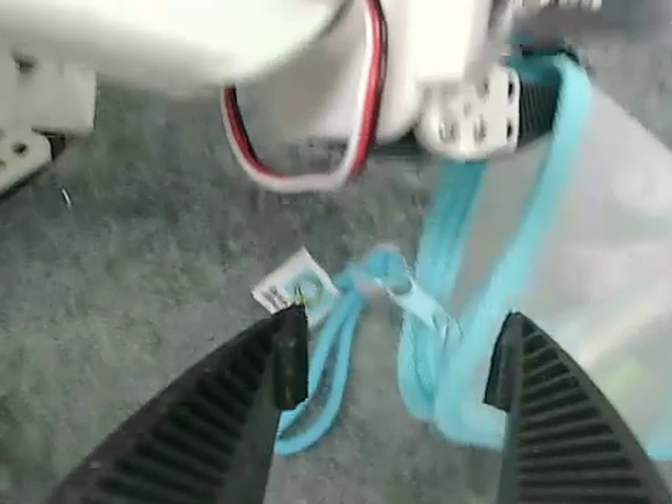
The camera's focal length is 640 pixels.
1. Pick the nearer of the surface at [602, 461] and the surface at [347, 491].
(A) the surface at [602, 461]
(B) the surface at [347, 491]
(A)
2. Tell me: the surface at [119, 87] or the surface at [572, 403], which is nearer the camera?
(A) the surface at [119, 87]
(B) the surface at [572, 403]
(B)
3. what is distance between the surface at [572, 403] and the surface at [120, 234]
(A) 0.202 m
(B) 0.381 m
(A)
